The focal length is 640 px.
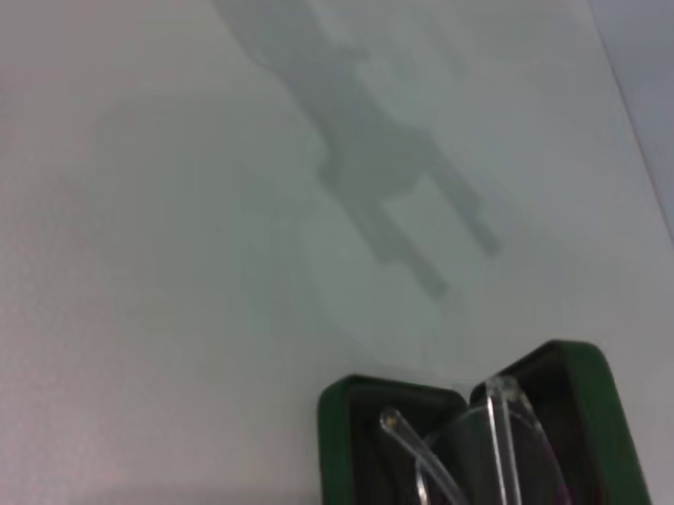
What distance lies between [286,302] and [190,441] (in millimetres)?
69

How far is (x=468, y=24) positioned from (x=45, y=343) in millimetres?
384

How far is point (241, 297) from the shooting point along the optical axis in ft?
0.811

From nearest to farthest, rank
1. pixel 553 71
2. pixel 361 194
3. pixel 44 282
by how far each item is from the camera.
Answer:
pixel 44 282 < pixel 361 194 < pixel 553 71

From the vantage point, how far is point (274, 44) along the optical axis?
0.331 m

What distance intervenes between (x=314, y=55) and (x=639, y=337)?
25.4cm

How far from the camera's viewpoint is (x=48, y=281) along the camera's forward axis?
209 millimetres

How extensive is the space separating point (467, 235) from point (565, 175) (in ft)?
0.444

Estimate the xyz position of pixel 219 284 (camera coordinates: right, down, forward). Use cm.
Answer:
(-4.8, 1.2, 24.4)

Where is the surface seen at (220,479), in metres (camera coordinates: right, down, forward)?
(-0.041, 0.074, 0.211)

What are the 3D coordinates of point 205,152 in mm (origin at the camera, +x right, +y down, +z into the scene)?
(-58, -43, 270)

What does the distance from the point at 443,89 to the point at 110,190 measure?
0.245m

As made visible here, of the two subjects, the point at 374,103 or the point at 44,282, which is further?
the point at 374,103

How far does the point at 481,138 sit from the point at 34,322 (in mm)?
293

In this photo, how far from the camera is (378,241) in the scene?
305 millimetres

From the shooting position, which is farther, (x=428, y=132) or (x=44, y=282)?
(x=428, y=132)

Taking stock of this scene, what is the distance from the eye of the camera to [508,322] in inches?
13.01

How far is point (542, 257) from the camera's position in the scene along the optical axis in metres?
0.377

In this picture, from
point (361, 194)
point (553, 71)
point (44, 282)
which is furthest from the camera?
point (553, 71)

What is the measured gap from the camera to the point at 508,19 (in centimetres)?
52.0

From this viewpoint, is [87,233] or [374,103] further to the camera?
[374,103]

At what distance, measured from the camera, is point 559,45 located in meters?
0.565

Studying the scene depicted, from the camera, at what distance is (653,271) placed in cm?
43.7
